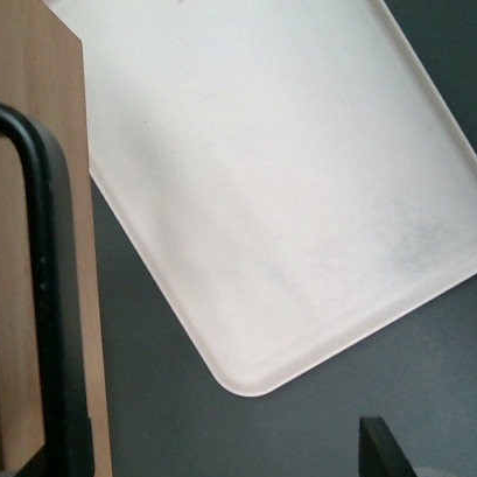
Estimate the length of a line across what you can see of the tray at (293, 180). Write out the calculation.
True size ≈ 26.8 cm
Opposite edges: (118, 218), (407, 44)
Size in the image = √((407 − 118)² + (218 − 44)²) = 337 px
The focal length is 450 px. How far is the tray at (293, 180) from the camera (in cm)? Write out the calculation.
Depth = focal length × true size / size in the image = 450 × 26.8 / 337 = 35.8 cm
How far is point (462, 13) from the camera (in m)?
0.34
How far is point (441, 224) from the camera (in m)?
0.36
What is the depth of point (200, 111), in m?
0.36
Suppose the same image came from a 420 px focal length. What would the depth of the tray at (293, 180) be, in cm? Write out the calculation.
Depth = focal length × true size / size in the image = 420 × 26.8 / 337 = 33.4 cm
